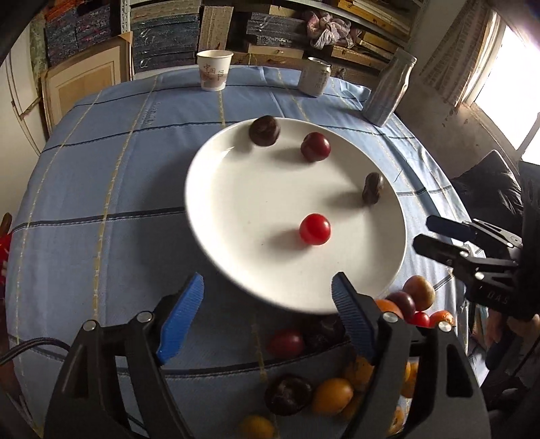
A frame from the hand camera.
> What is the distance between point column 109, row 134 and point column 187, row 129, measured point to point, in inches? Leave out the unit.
5.7
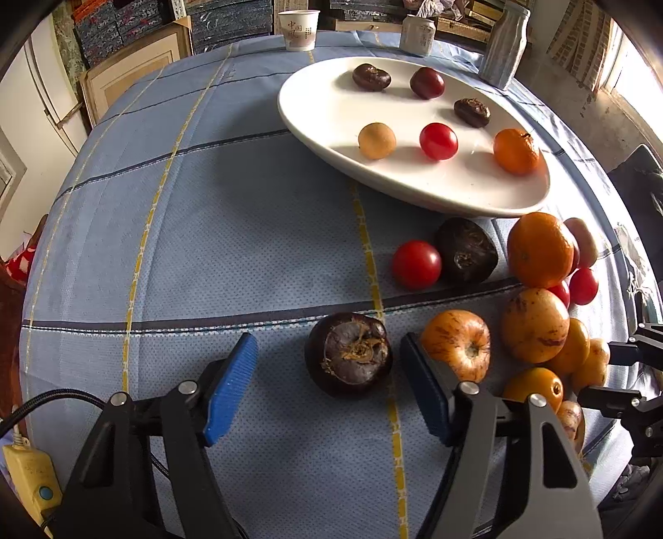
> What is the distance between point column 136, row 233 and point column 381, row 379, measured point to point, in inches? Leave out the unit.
7.6
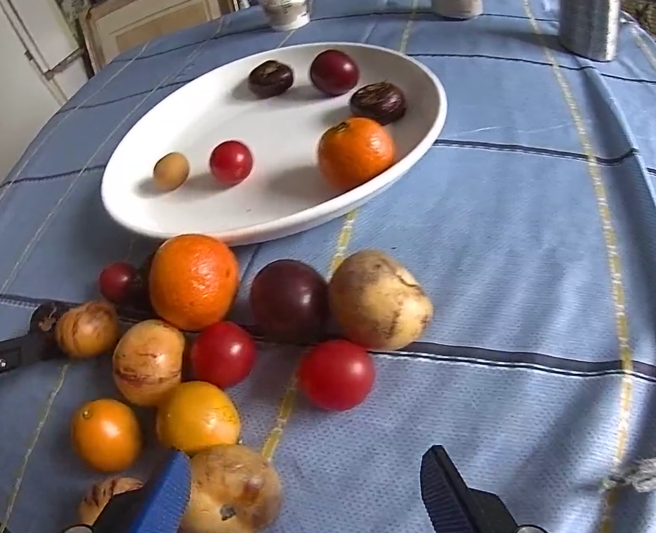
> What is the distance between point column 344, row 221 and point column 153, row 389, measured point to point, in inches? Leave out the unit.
5.7
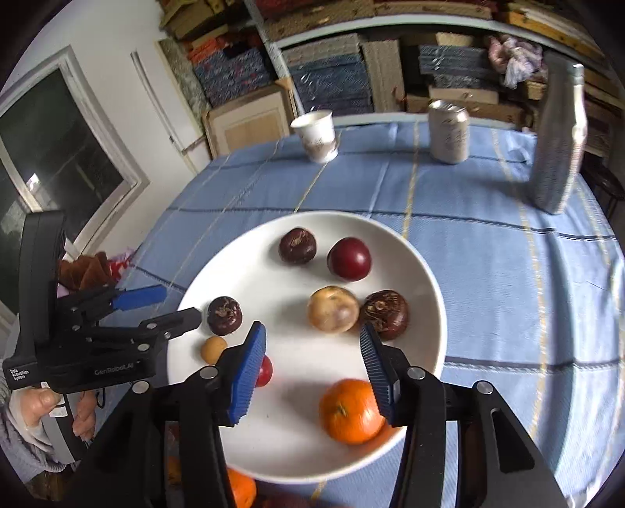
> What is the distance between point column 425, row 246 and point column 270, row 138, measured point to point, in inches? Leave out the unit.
47.9
